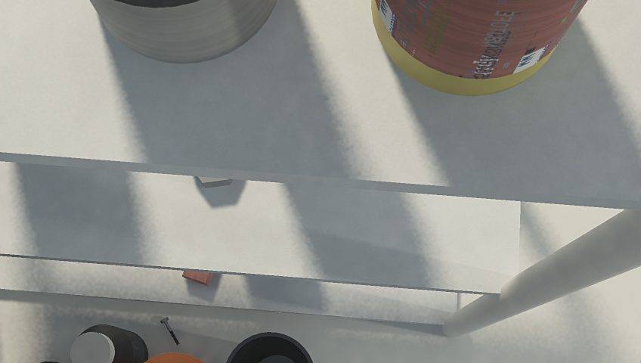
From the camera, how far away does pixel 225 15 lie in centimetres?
23.9

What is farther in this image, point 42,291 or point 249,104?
point 42,291

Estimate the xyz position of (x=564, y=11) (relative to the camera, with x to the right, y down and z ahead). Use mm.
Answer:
(59, -41, 210)

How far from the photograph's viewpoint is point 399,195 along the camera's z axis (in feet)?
1.656

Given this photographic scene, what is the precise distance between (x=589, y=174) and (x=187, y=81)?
12.2 cm

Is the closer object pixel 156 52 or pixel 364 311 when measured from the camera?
pixel 156 52

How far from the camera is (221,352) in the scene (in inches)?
29.08

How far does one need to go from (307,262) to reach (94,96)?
254 millimetres

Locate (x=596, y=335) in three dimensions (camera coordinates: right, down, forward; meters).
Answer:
(0.236, 0.132, 0.739)

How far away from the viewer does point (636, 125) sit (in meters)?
0.257

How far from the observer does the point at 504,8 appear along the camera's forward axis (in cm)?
20.0

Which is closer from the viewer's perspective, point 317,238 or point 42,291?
point 317,238

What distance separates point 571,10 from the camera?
213 mm

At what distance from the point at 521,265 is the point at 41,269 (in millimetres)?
415

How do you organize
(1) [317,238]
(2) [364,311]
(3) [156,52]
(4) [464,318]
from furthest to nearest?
(2) [364,311] > (4) [464,318] > (1) [317,238] > (3) [156,52]

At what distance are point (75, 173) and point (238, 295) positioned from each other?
261 millimetres

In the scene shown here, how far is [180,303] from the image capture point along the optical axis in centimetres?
74.0

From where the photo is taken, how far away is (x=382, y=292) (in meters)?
0.737

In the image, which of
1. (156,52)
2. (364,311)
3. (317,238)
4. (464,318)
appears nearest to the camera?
(156,52)

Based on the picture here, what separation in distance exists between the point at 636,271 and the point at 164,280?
40.9cm

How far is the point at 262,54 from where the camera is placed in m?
0.263

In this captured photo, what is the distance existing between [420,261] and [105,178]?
191 mm

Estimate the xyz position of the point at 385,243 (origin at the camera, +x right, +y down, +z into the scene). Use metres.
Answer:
(0.037, 0.036, 0.498)
